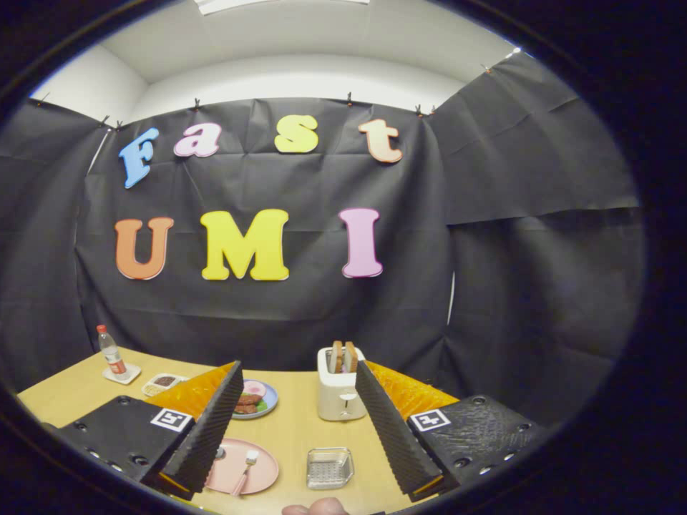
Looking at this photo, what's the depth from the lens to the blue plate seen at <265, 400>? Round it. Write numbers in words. forty-nine centimetres
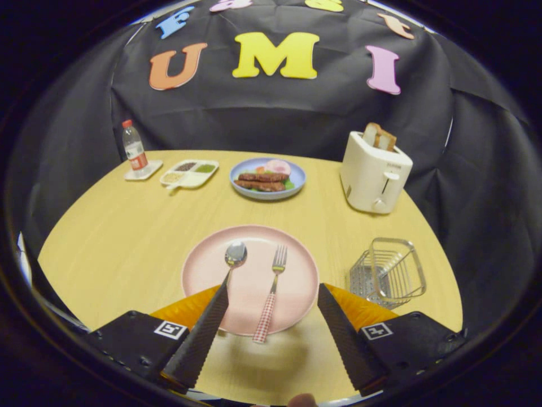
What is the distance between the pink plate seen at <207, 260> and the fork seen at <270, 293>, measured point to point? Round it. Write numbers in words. eleven centimetres
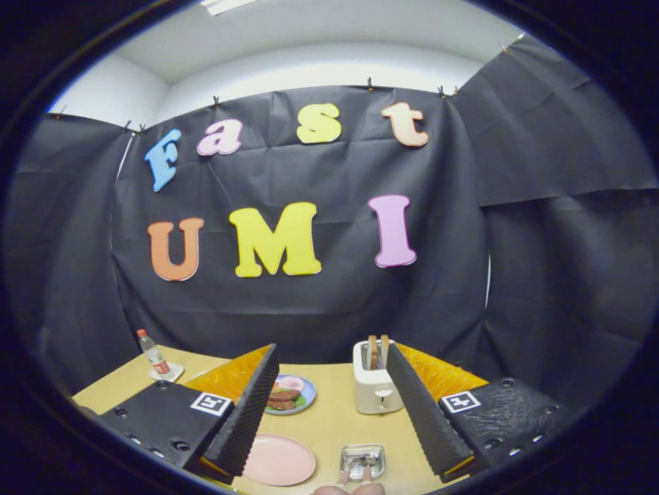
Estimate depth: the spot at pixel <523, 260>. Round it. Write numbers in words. fifty-four centimetres
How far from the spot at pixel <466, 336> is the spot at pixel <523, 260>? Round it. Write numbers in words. forty-five centimetres
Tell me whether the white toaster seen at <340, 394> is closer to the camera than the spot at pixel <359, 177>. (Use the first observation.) yes
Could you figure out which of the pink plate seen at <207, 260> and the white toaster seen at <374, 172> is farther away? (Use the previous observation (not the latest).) the white toaster
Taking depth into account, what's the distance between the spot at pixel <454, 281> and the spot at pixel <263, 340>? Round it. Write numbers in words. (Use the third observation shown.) eighty-one centimetres
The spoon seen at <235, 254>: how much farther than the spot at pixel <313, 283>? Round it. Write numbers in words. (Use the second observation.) four centimetres
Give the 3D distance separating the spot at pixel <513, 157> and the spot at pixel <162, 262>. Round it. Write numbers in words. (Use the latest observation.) one hundred fifty-three centimetres
